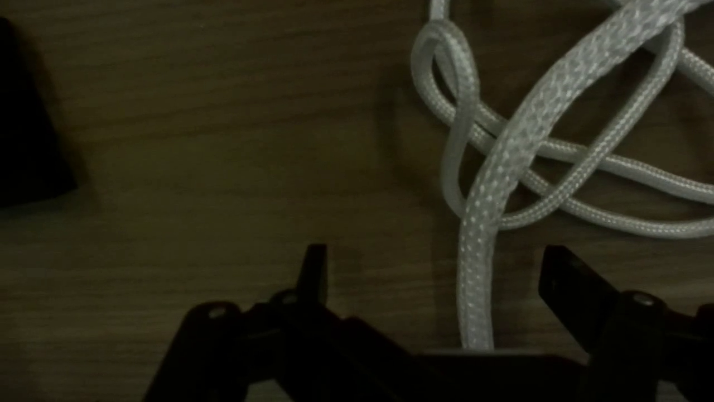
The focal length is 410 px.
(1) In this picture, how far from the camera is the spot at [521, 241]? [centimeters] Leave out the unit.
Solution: 17
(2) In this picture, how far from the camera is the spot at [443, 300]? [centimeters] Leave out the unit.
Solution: 18
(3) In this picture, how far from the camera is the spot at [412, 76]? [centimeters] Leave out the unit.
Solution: 15
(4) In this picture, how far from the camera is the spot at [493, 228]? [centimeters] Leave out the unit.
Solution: 15
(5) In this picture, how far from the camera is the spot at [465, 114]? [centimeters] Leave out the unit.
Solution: 12
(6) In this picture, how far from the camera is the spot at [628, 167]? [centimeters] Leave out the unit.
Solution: 15
